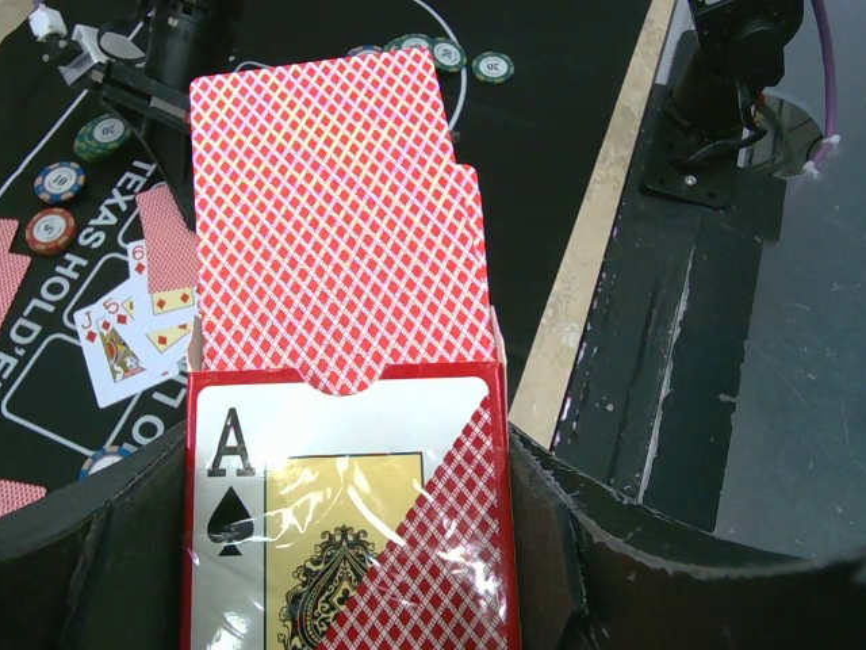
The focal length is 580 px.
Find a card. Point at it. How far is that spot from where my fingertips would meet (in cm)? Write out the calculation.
Where the fingertips would meet: at (351, 426), depth ~ 14.8 cm
Card: at (315, 466), depth ~ 11.1 cm
Forward = object depth - fingertip depth = 11.1 - 14.8 = -3.7 cm
Right of the fingertips ~ -0.5 cm
Down from the fingertips ~ 0.2 cm
Straight-line distance = sqrt(forward**2 + right**2 + down**2) = sqrt((-3.7)**2 + (-0.5)**2 + 0.2**2) = 3.7 cm
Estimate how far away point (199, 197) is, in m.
0.14
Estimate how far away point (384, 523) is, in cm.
10.8
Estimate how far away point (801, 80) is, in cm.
52.9
